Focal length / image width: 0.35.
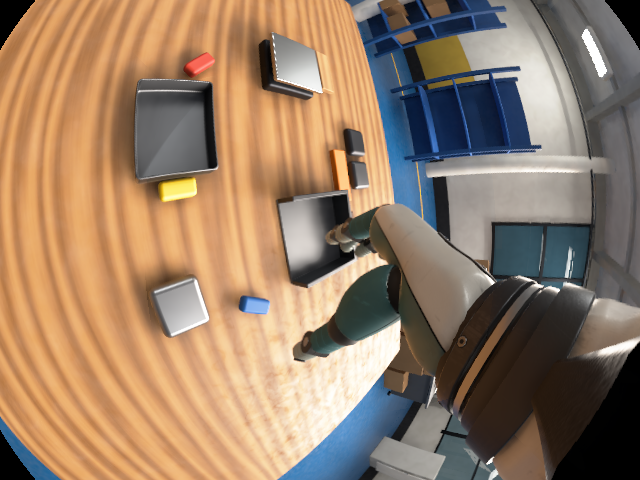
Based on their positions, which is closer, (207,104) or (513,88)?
(207,104)

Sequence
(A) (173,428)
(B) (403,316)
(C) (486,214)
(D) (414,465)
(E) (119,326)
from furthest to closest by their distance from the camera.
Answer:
(C) (486,214) → (D) (414,465) → (A) (173,428) → (E) (119,326) → (B) (403,316)

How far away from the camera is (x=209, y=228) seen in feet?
1.100

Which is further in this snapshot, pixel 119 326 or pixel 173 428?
pixel 173 428

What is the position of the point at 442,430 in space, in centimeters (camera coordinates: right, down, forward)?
(302.0, 469.6, 351.0)

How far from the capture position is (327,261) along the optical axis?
0.546 metres

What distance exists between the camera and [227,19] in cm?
29.3

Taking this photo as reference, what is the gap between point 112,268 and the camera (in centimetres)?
21.6

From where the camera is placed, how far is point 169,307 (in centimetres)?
26.2

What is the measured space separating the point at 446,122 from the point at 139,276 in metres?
3.924

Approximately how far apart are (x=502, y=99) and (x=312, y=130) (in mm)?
3656

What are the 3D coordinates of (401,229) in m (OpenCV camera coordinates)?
(0.040, -0.005, 0.106)

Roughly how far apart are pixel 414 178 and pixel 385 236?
379.5 cm

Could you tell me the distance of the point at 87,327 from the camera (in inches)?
6.90

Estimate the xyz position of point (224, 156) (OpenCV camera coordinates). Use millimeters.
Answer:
(-166, -145, 347)

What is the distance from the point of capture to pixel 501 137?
230.8 cm

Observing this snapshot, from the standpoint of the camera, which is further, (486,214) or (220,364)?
(486,214)

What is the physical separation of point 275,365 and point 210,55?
0.640 metres

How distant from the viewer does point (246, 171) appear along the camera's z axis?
1.256ft

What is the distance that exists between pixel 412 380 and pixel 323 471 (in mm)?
1864

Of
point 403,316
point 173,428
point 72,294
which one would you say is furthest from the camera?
point 173,428

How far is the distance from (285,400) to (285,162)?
56.1 centimetres

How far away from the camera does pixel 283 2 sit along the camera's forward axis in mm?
393
